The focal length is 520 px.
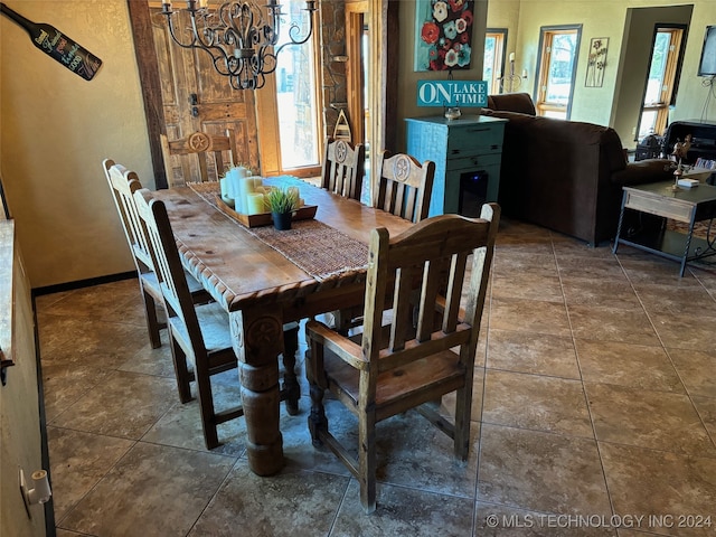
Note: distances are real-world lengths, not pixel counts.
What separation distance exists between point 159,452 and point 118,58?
2.42m

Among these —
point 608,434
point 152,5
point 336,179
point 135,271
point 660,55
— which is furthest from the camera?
point 660,55

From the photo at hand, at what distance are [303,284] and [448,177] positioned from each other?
268 cm

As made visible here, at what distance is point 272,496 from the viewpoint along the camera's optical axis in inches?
71.6

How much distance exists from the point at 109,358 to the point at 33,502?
4.31 ft

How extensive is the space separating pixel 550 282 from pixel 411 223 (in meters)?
1.65

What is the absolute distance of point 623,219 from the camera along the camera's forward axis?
4.00 meters

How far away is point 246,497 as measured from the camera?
181cm

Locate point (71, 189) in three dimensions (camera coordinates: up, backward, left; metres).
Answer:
(0.51, -3.32, 1.84)

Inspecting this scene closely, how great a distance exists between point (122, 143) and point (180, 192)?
0.89 m

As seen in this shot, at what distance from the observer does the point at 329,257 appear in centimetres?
187

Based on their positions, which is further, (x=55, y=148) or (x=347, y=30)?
(x=347, y=30)

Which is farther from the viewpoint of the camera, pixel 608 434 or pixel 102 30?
pixel 102 30

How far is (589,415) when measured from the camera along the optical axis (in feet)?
7.25

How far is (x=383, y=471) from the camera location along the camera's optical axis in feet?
6.31

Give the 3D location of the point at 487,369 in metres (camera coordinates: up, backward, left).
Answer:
(-0.50, -2.55, -0.64)

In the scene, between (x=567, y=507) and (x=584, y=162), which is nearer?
(x=567, y=507)

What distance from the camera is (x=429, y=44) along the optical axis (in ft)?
13.4

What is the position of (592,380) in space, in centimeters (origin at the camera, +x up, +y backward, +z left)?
(-53, -245, -111)

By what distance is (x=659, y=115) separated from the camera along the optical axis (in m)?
8.85

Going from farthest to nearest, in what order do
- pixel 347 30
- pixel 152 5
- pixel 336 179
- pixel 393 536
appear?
pixel 347 30
pixel 152 5
pixel 336 179
pixel 393 536

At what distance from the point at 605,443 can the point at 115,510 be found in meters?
1.83

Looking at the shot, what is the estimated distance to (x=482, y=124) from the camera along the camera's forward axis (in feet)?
13.4
